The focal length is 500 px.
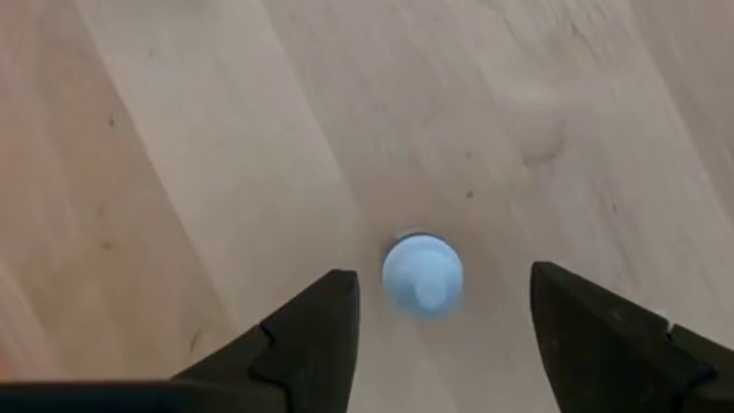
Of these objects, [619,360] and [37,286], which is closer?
[619,360]

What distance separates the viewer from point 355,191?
13.5 centimetres

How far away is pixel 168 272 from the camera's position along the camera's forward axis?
138mm

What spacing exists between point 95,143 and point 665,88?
15.7cm

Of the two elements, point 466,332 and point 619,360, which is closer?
point 619,360

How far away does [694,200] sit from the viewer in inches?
5.10

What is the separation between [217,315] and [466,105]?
8.8 cm

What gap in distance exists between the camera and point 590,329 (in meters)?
0.077

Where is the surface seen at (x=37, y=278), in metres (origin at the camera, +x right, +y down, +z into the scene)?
(-0.089, 0.019, 0.140)

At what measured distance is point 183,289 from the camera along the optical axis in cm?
13.8

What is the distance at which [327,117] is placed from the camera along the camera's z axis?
0.135m

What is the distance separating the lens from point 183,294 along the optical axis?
0.451 feet

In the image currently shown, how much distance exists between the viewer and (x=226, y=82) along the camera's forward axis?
137mm

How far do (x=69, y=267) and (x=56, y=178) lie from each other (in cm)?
2.5

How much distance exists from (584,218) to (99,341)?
0.446 ft

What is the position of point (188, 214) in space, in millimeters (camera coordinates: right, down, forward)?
(-48, 2, 137)
